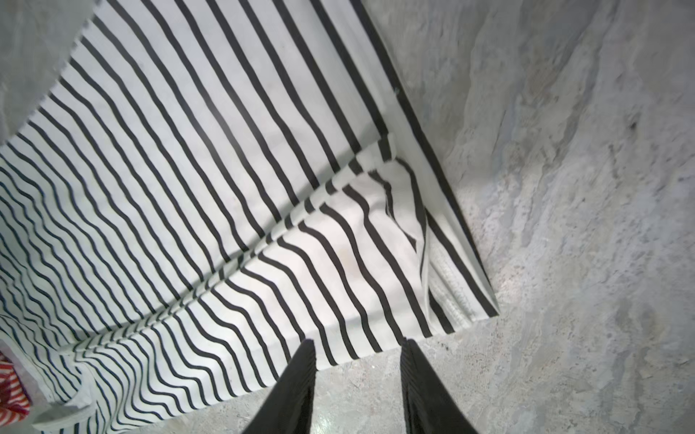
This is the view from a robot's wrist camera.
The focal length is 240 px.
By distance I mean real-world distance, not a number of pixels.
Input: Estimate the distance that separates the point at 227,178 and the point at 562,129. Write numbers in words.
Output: Two hundred one millimetres.
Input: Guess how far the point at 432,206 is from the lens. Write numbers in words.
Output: One hundred forty-five millimetres.
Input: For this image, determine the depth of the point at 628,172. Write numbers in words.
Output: One hundred nineteen millimetres.
